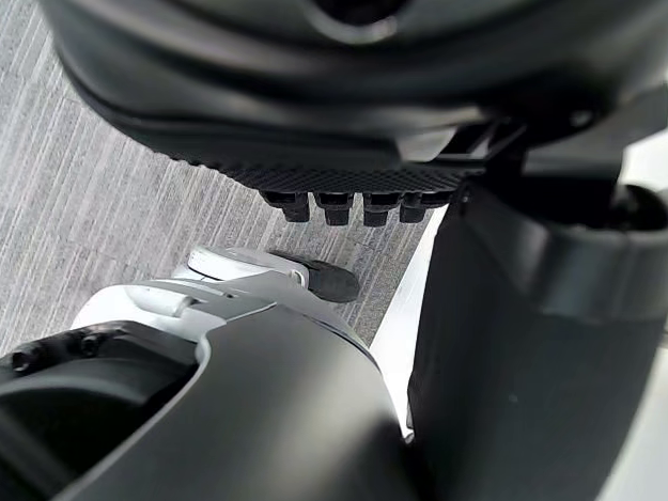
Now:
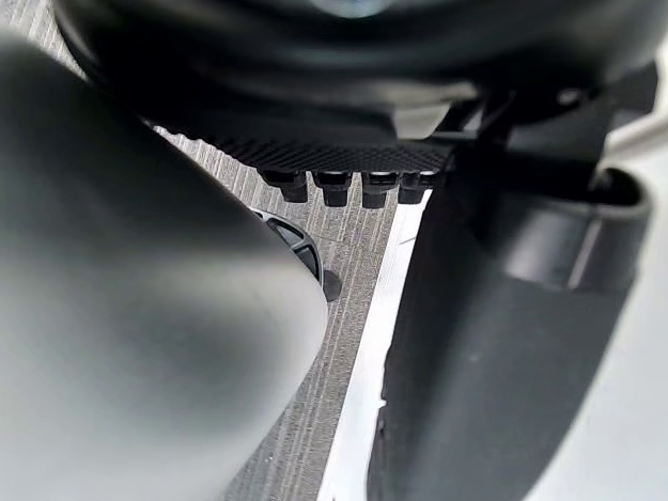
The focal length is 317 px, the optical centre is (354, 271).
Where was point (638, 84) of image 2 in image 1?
on the gripper
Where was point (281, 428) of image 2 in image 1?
hidden
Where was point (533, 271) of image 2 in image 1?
moved
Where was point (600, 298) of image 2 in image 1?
on the gripper
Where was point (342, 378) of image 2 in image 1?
hidden
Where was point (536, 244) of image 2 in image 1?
moved
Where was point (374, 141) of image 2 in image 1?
on the gripper
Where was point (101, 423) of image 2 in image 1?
out of view
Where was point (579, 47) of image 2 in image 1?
on the gripper
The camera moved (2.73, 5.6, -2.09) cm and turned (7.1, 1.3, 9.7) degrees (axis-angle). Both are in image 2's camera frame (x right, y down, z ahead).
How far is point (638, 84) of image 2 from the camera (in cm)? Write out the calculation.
In image 1: it moves with the camera, so can't triangulate
Depth by eye: about 4.0 cm
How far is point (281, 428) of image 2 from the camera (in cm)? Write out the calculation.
In image 1: hidden, so can't triangulate
Depth by eye: about 64.0 cm
